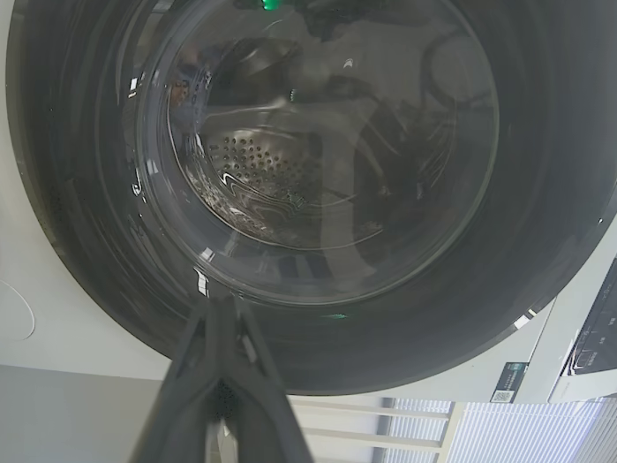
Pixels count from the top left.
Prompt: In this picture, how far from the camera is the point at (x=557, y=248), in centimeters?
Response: approximately 36.0 cm

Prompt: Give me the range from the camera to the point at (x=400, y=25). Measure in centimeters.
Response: approximately 33.3 cm

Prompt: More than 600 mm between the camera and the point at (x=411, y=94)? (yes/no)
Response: no

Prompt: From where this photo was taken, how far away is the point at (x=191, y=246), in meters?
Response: approximately 0.406 m

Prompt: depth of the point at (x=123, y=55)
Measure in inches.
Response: approximately 12.0 in

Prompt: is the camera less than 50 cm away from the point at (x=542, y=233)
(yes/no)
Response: yes

